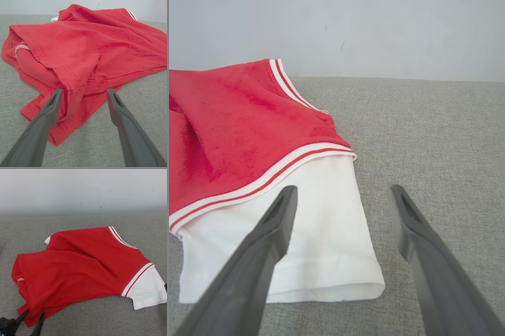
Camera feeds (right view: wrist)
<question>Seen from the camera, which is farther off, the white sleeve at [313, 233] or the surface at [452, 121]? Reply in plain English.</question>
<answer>Given the white sleeve at [313, 233] and the surface at [452, 121], the farther one from the lens is the surface at [452, 121].</answer>
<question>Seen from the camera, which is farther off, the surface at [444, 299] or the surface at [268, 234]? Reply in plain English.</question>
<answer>Given the surface at [444, 299] and the surface at [268, 234], the farther one from the lens is the surface at [268, 234].</answer>
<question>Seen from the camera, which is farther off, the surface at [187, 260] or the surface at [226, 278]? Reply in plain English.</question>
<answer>Given the surface at [187, 260] and the surface at [226, 278], the farther one from the lens is the surface at [187, 260].</answer>
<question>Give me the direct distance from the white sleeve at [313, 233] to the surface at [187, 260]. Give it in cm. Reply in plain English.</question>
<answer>Measured point to point, the white sleeve at [313, 233] and the surface at [187, 260] are 8.2cm apart.</answer>
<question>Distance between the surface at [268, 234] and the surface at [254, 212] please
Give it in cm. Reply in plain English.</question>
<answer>Going straight from the surface at [268, 234] to the surface at [254, 212] covers 9.8cm.</answer>
